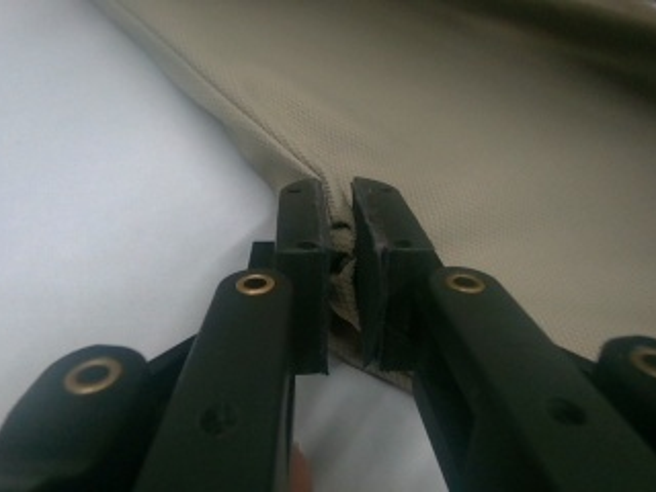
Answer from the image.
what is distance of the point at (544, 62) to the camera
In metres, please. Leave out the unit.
0.17

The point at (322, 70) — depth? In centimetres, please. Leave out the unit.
15

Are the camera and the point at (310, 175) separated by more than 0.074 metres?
Yes.

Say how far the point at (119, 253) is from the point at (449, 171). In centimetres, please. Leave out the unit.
10

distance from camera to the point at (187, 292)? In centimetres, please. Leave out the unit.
11

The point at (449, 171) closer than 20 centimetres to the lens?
Yes.

